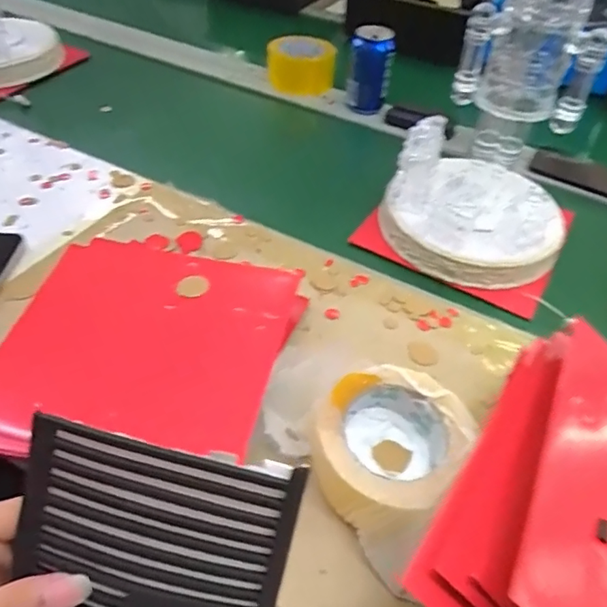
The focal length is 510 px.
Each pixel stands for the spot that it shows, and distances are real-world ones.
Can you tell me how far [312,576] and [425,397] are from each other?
0.152 m

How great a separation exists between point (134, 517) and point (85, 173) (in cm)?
56.6

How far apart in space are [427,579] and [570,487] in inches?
3.75

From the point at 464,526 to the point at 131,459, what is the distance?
18.1 centimetres

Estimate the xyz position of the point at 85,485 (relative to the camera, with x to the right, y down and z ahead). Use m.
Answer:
(-0.099, 0.083, 0.231)

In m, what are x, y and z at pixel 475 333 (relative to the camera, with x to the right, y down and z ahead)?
(0.174, 0.031, 0.515)

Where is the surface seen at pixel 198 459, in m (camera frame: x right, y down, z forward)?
(-0.046, 0.069, 0.223)

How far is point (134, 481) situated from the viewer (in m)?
0.227

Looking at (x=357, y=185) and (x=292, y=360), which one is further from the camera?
(x=357, y=185)

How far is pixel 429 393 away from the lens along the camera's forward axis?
395 mm

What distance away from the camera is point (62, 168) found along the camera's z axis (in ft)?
2.223

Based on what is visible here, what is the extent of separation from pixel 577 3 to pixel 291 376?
416 mm

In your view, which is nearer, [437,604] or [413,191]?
[437,604]

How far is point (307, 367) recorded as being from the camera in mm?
415

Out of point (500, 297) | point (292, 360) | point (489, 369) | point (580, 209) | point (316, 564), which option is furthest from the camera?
point (580, 209)

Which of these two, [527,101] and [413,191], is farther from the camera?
[413,191]

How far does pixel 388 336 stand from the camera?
50.6cm

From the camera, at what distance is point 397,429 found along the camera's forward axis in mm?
420

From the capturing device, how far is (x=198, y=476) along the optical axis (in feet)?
0.733

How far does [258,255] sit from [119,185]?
23.4cm

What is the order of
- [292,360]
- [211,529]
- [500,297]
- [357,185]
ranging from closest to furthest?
[211,529], [292,360], [500,297], [357,185]

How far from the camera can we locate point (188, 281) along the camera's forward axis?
488 millimetres

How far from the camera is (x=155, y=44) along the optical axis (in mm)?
1008
